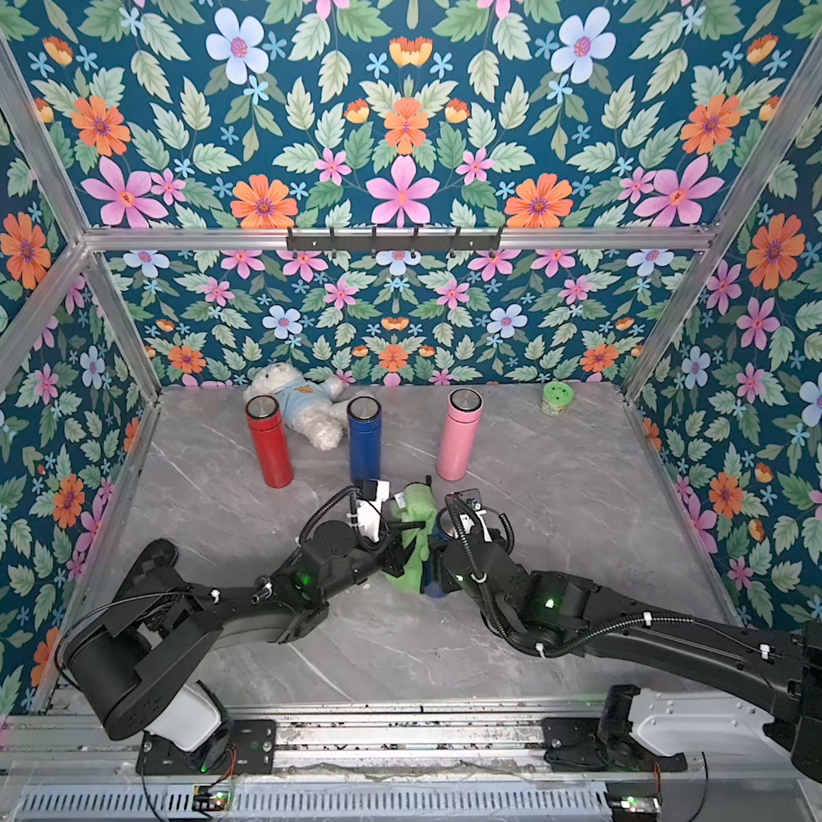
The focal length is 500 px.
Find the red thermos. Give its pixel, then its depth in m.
(266, 420), 0.890 m
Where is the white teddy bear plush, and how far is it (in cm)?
(311, 408), 107.8 cm
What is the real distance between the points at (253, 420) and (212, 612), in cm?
44.0
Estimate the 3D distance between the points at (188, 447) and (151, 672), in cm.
72.7
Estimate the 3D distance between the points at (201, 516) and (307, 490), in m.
0.21
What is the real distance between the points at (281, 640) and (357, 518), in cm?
19.8
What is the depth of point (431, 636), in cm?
87.1
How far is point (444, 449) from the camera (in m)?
0.99
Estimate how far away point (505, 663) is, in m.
0.83
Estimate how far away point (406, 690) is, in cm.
81.0
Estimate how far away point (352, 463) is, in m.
1.01
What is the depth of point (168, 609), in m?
0.51
